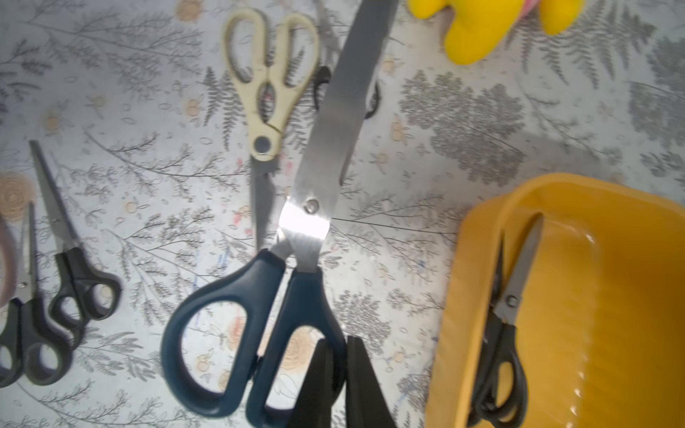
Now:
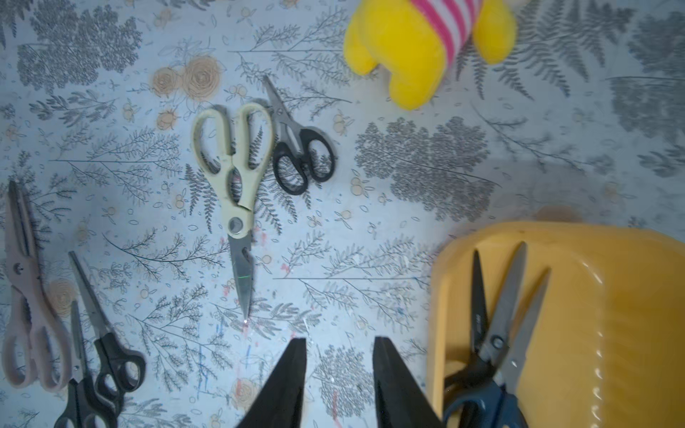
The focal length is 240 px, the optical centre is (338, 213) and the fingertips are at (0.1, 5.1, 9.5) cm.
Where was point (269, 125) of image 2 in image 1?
[315, 45]
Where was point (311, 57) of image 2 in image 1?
out of view
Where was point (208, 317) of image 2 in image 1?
[210, 245]
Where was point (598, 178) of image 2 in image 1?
[608, 167]
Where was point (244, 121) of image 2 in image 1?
[287, 33]
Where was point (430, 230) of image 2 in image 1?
[461, 189]
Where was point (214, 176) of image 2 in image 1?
[244, 85]
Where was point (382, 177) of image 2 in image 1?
[423, 127]
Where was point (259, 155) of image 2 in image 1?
[297, 76]
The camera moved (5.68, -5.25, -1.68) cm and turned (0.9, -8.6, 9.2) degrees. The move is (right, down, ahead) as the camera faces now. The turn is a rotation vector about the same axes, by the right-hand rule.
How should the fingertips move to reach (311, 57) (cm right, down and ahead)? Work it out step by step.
Match in image 1: out of view, so can't triangulate
Depth ≈ 23.7 cm
Right of the camera ≈ -2.7 cm
Down from the camera ≈ -14.3 cm
From the fingertips = (right, down, depth) - fingertips = (-2.7, -14.3, 23.7) - (0.1, 5.1, 9.5) = (-2.8, -19.4, 14.2) cm
Between the fingers? no
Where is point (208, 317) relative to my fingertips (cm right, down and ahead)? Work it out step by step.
Match in image 1: (210, 245)
Lens distortion: small, but non-square pixels can throw off triangulation
Depth ≈ 23.9 cm
Right of the camera ≈ -13.0 cm
Down from the camera ≈ 9.6 cm
From the fingertips = (right, down, depth) - fingertips = (-13.0, 9.6, 23.9) - (0.1, 5.1, 9.5) = (-13.1, 4.5, 14.4) cm
Between the fingers? no
